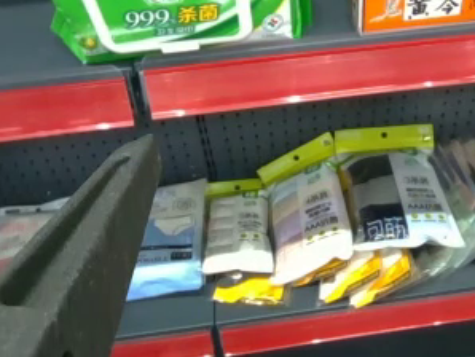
<question>How wide is the white pack at (239, 251) from the gripper's point of view?
(a) 3.0 centimetres
(b) 8.5 centimetres
(c) 5.0 centimetres</question>
<answer>b</answer>
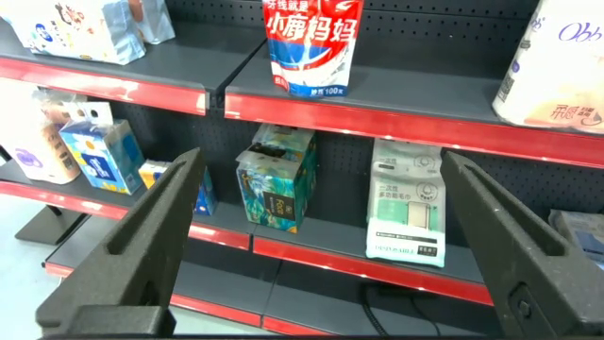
<question>How wide is the teal box at (101, 144) from the gripper's point of view?
(a) 14.8 centimetres
(b) 27.0 centimetres
(c) 49.5 centimetres
(d) 8.1 centimetres</question>
<answer>a</answer>
